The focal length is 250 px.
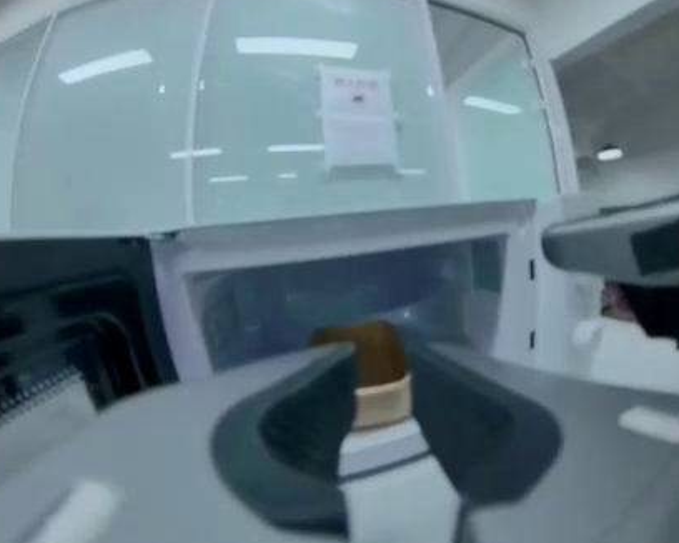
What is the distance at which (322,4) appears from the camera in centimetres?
78.7

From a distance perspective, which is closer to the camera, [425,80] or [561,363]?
[561,363]

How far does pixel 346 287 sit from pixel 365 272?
0.044 m

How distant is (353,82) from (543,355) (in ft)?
3.676

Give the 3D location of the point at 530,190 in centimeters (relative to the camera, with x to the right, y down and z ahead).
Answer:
(127.5, -50.5, 132.6)

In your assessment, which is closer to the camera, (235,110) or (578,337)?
(578,337)

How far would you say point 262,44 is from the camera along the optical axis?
2.606 feet

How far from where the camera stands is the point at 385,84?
892 millimetres

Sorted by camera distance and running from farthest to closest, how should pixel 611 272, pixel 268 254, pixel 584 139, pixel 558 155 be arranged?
pixel 584 139
pixel 558 155
pixel 268 254
pixel 611 272

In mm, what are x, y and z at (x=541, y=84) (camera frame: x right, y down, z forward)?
(1297, -1182, 1010)

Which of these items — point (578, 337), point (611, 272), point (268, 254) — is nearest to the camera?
point (611, 272)

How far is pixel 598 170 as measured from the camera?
3.216 meters

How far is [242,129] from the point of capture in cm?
85.3

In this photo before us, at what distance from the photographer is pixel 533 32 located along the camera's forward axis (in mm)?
933

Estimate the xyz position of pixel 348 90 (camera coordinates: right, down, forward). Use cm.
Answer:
(1.7, -74.6, 87.6)

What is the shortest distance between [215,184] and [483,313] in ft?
3.138

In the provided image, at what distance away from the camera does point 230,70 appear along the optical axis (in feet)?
2.627

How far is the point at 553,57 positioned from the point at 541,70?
204 millimetres

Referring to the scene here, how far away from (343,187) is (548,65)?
1758 mm

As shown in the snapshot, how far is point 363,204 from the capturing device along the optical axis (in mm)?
969

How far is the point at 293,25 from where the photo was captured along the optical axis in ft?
2.607

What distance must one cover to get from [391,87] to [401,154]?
1.052 ft

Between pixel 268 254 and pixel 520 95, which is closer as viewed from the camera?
pixel 268 254
